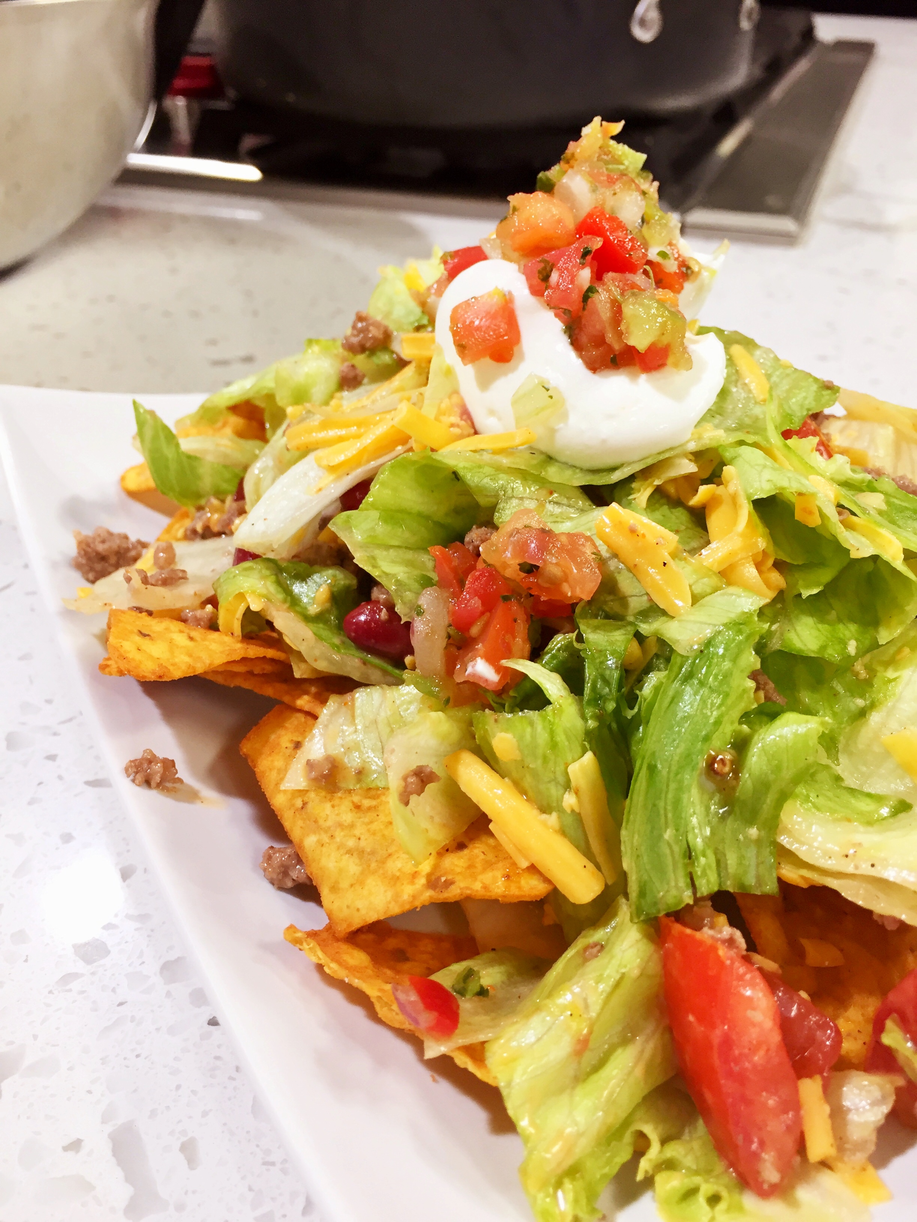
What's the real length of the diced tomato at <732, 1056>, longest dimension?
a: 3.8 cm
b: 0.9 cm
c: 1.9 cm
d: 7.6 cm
a: 3.8 cm

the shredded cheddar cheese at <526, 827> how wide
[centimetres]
0.6 cm.

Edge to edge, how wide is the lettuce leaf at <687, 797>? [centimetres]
2.1 cm.

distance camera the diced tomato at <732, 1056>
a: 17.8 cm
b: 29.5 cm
a: 17.8 cm

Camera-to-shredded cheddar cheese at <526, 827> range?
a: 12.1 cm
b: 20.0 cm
b: 20.0 cm

